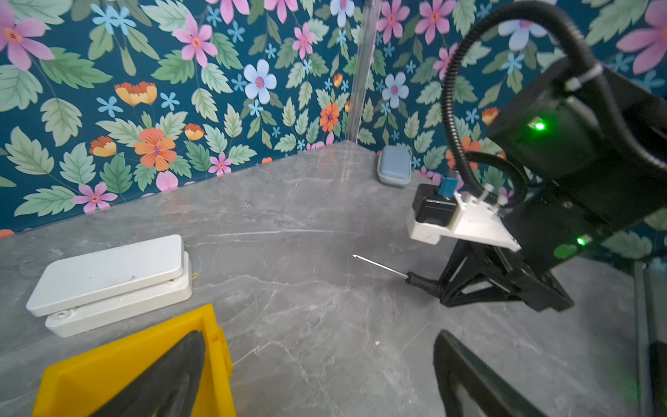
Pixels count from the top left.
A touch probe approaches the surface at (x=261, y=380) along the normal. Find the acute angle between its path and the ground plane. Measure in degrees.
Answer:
90
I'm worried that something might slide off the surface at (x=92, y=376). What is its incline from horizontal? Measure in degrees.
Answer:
86
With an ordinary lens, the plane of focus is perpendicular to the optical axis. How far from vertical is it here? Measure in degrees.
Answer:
35
